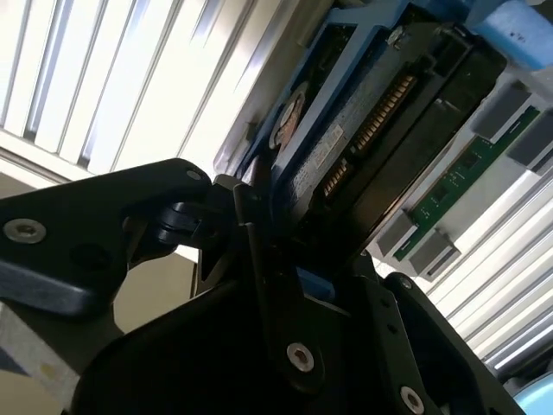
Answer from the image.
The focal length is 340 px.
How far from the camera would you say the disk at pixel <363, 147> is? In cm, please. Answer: 9.7 cm
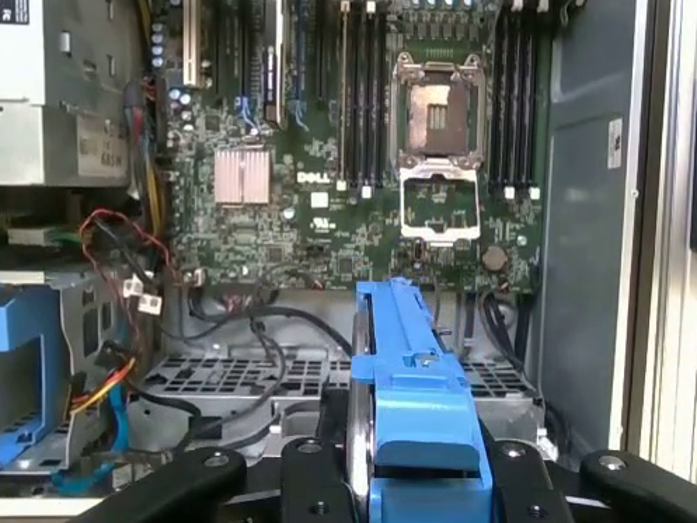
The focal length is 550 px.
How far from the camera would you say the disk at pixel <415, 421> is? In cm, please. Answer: 9.5 cm
